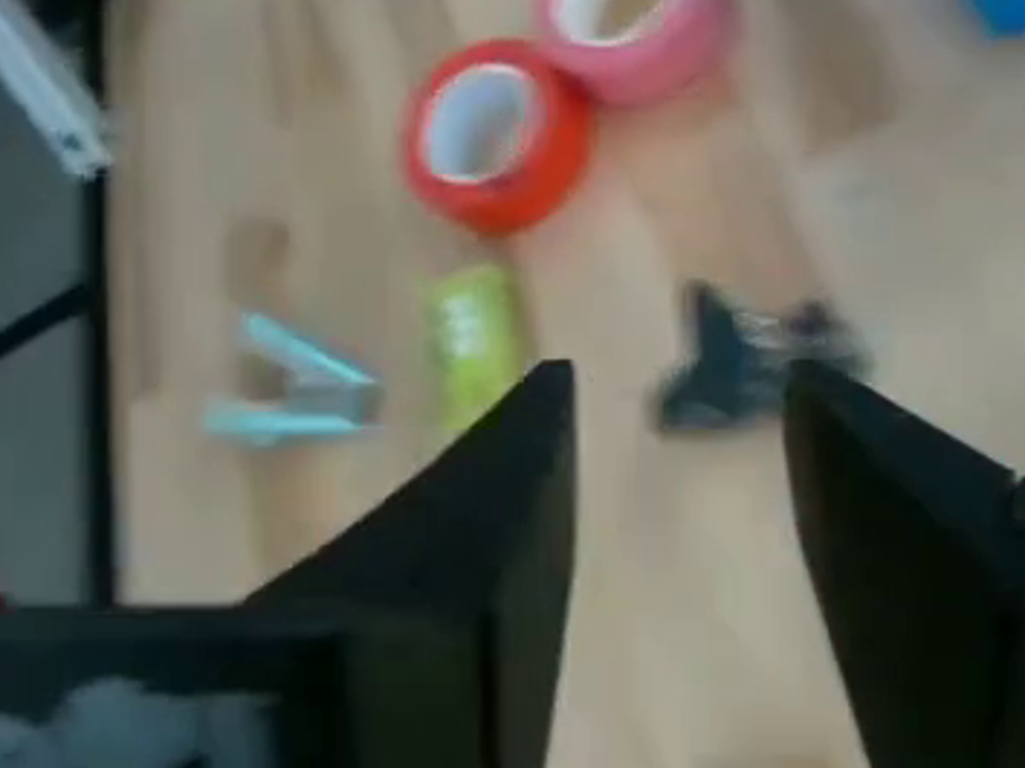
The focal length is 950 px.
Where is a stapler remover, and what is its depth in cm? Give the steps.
Position in the image: (751, 357)
Edges: (690, 357), (861, 357)
Size in pixels = 861 - 690 = 171 px
Physical size ≈ 4.5 cm
Distance = focal length · physical size / size in pixels = 950 · 4.5 / 171 = 25.0 cm
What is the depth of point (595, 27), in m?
0.306
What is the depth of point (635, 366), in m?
0.276
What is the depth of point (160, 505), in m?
0.343
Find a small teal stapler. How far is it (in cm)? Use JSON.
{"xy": [293, 378], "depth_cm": 32.0}
